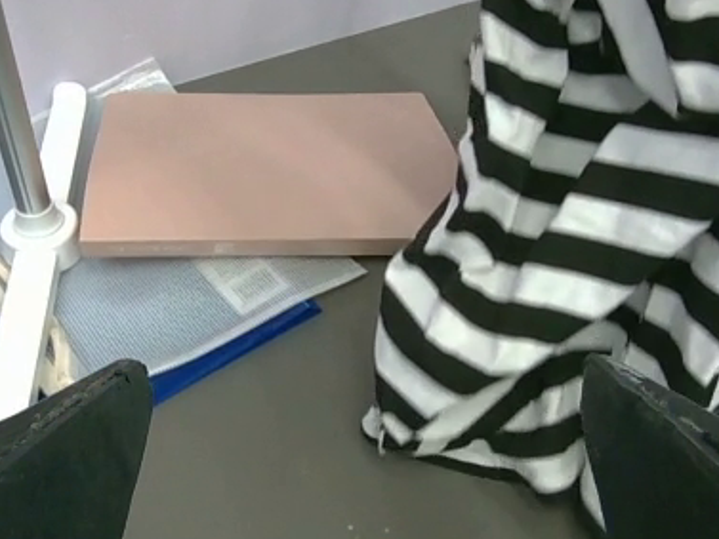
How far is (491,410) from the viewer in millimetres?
430

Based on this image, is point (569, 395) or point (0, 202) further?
point (0, 202)

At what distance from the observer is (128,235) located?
52.6 centimetres

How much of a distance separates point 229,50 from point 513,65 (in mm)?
477

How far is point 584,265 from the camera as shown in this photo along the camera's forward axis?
0.342 meters

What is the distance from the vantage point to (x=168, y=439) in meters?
0.468

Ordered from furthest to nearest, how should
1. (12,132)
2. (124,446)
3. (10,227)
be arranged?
1. (10,227)
2. (12,132)
3. (124,446)

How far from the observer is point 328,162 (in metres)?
0.630

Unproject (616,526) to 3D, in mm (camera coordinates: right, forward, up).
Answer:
(44, 126, -44)

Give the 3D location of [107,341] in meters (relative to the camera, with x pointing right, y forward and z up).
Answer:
(-0.173, 0.511, -0.050)

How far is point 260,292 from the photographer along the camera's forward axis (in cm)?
54.1

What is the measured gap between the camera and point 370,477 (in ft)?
1.503

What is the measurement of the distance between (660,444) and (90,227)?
48.4 centimetres

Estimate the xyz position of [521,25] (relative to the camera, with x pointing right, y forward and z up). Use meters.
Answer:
(0.073, 0.337, 0.110)

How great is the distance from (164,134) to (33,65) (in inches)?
5.30

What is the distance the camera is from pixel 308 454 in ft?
1.530

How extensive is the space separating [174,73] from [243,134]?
0.140 m

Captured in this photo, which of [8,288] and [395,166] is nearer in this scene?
[8,288]

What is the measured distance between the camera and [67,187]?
0.583 m

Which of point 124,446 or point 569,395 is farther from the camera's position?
point 569,395

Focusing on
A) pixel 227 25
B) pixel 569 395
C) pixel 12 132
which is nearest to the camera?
pixel 569 395

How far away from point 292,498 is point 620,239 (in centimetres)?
24.6
